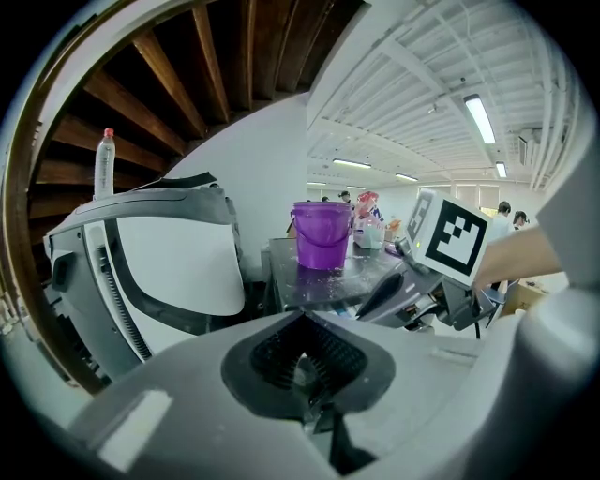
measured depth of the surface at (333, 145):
2.8 m
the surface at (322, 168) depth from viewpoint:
3.9 m
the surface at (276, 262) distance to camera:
0.4 m
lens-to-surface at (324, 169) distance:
4.0 m
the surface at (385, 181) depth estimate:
4.5 m
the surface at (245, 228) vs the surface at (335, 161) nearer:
the surface at (245, 228)
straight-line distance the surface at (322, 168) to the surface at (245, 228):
3.4 m
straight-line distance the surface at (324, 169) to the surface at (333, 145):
1.2 m
